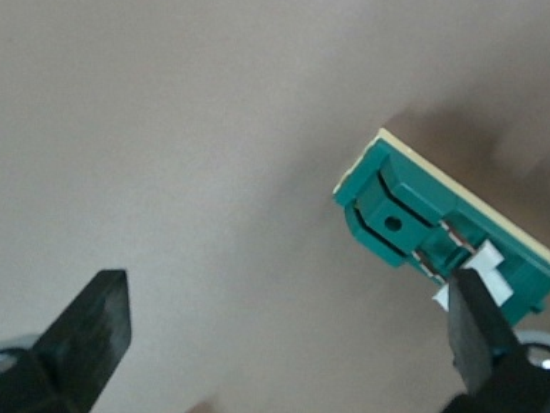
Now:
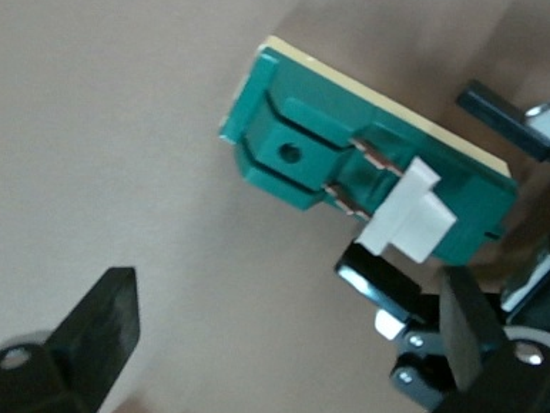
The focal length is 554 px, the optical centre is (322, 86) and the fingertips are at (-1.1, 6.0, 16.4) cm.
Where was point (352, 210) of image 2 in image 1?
[432, 273]
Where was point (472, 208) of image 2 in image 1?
[523, 286]
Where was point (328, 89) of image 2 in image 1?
[427, 179]
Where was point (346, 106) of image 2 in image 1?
[439, 194]
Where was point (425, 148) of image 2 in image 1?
[493, 234]
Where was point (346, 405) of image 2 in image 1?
out of view
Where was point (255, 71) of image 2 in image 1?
[369, 155]
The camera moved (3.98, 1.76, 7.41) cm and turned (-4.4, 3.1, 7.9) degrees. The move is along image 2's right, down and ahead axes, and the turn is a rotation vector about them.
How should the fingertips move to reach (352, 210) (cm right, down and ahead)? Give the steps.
Match in image 1: (432, 273)
Lens distortion: small
With the camera's turn undone = (432, 273) rotated by (4.4, -3.1, -7.9) degrees = (420, 211)
Disparity in x = 420 - 352 = 68 px
Pixels from centre = 420 - 322 = 98 px
Depth = (focal length · move right - pixels from centre · move ahead) / disparity = (554 · 3.98 - 98 · 7.41) / 68 = (2204.92 - 726.18) / 68 = 1478.74 / 68 = 21.7 cm
Right of the camera = (x - centre x) · depth / focal length = (352 - 322) · 21.7 / 554 = 1.2 cm
Down from the camera = (y - centre y) · depth / focal length = (210 - 86) · 21.7 / 554 = 4.9 cm
From the fingertips = (right, down, depth) - fingertips = (1.2, 4.9, 21.7) - (-1.1, 6.0, 16.4) = (2.3, -1.1, 5.3) cm
Is that point where the fingertips would close? no
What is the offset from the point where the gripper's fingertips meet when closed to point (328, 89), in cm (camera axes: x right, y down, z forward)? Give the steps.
Match in image 1: (427, 179)
Lens distortion: small
With the camera's turn undone = (427, 179) rotated by (4.4, -3.1, -7.9) degrees = (404, 122)
Disparity in x = 404 - 328 = 76 px
Pixels from centre = 404 - 322 = 82 px
Depth = (focal length · move right - pixels from centre · move ahead) / disparity = (554 · 3.98 - 82 · 7.41) / 76 = (2204.92 - 607.62) / 76 = 1597.3 / 76 = 21.0 cm
Right of the camera = (x - centre x) · depth / focal length = (328 - 322) · 21.0 / 554 = 0.2 cm
Down from the camera = (y - centre y) · depth / focal length = (89 - 86) · 21.0 / 554 = 0.1 cm
From the fingertips = (right, down, depth) - fingertips = (0.2, 0.1, 21.0) - (-1.1, 6.0, 16.4) = (1.3, -5.9, 4.6) cm
Is that point where the fingertips would close? no
